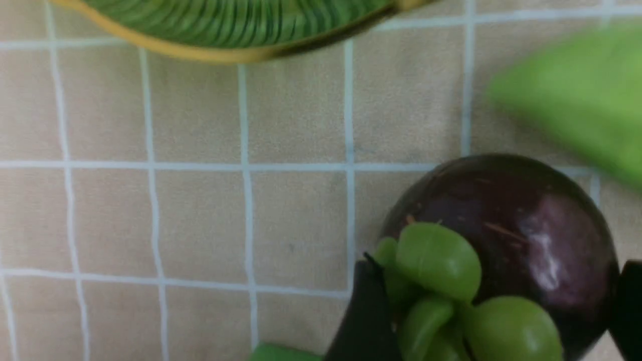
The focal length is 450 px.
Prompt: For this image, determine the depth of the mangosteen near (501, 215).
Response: That's 4.0 inches.

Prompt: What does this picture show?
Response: A dark purple fruit with a green top sits by dark gripper fingers on a beige cloth with a pale grid pattern, with parts of other green objects around it.

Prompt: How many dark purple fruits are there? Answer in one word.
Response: One

